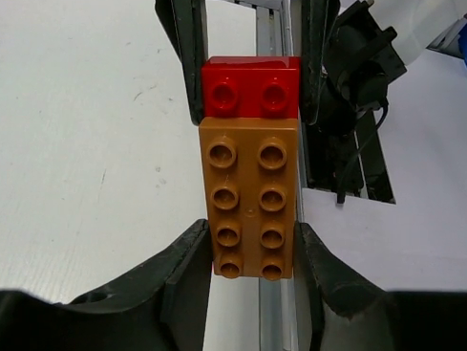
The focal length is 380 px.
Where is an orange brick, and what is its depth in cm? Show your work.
Pixel: (249, 153)
Endpoints: (206, 198), (295, 198)
Size in pixels = 295 - 206 = 89 px
Real size ≈ 3.2 cm
Depth = focal length × real size / size in pixels = 380 × 3.2 / 89 = 13.7 cm
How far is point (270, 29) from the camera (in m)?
0.583
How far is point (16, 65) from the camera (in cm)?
40.2
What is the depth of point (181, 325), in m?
0.093
